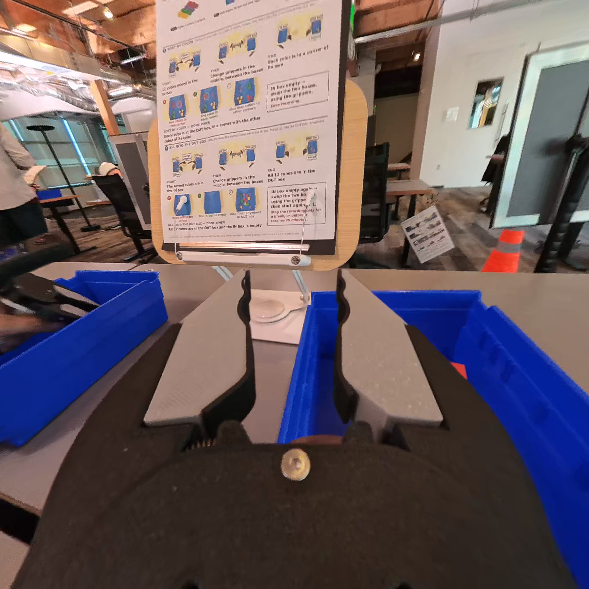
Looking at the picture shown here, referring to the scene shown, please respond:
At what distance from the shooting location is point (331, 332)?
1.198 feet

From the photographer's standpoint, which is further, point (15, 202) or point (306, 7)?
point (15, 202)

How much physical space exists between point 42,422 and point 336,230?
1.457 feet

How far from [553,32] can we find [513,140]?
23.368 feet

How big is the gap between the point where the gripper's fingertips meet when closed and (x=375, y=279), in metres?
0.469

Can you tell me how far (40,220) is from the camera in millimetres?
2552

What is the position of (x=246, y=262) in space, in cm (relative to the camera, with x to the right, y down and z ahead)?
(-6.7, -4.4, 34.2)

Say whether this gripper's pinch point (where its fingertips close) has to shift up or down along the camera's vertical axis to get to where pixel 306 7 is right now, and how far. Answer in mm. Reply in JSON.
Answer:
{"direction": "up", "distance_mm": 341}

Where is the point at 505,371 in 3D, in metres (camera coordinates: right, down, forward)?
(0.213, 0.078, 0.250)

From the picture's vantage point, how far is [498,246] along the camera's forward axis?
149.4 centimetres

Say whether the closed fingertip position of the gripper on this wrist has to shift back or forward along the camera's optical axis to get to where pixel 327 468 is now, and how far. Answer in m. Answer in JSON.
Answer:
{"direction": "back", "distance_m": 0.104}

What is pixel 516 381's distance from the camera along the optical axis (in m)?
0.235

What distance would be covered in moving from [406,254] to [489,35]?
548.5cm

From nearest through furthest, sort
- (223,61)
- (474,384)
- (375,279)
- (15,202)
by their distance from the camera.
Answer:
1. (474,384)
2. (223,61)
3. (375,279)
4. (15,202)

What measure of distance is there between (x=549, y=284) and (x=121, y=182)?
9.941 ft

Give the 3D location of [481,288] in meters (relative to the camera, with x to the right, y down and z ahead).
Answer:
(0.379, -0.012, 0.501)

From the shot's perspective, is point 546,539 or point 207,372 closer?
point 546,539

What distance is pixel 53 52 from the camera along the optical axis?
3884 mm

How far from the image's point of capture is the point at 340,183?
1.030 ft

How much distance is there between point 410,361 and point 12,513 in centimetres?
39.8

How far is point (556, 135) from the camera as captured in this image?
0.475m

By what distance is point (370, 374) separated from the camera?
0.073 meters

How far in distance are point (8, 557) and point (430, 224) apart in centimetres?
249.2

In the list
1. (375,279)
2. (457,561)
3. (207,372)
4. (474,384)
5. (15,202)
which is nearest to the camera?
(457,561)

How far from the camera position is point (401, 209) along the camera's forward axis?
4.380 metres

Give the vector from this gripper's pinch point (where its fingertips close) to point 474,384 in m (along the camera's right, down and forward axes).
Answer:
(0.216, 0.122, 0.144)

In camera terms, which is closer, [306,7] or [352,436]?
[352,436]
